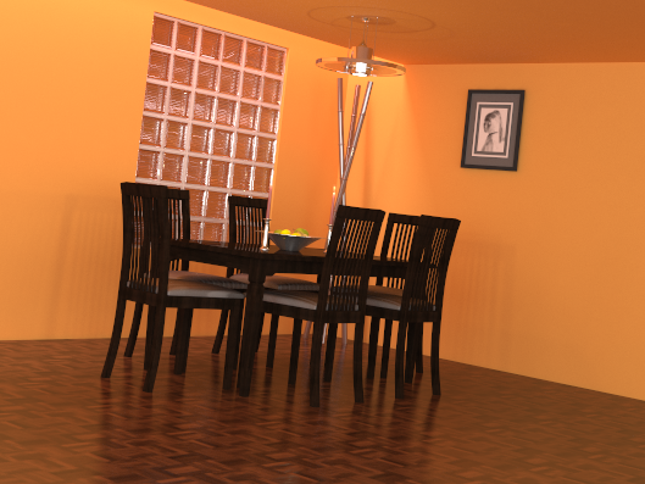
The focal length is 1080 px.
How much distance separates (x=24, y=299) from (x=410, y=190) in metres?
2.47

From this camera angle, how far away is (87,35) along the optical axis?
5.25m

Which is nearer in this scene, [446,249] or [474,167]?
[446,249]

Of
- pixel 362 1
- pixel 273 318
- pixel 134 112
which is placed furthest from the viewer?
pixel 134 112

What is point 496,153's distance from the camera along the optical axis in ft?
20.2

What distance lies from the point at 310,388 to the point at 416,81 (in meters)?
2.78

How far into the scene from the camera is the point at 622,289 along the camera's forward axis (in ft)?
18.6

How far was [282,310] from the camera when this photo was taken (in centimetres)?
442

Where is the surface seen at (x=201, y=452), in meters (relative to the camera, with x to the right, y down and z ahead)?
(-0.37, 0.64, 3.30)

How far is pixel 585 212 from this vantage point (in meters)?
5.81

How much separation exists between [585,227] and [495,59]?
105cm

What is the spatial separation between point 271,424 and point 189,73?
257 centimetres

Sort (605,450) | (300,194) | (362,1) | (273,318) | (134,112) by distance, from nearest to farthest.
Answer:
(605,450)
(362,1)
(273,318)
(134,112)
(300,194)

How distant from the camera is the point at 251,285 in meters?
4.32

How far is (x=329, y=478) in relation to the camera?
3.18 meters

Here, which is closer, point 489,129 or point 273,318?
point 273,318

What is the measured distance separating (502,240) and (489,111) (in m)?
0.74

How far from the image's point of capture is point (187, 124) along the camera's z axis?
585 centimetres

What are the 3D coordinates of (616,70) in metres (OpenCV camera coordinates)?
(1.54, -0.91, 5.74)

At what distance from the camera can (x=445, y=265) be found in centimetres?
494

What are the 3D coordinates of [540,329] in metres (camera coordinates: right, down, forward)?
(1.17, 0.47, 5.95)

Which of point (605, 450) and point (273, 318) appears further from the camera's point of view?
point (273, 318)

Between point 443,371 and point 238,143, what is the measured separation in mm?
1713
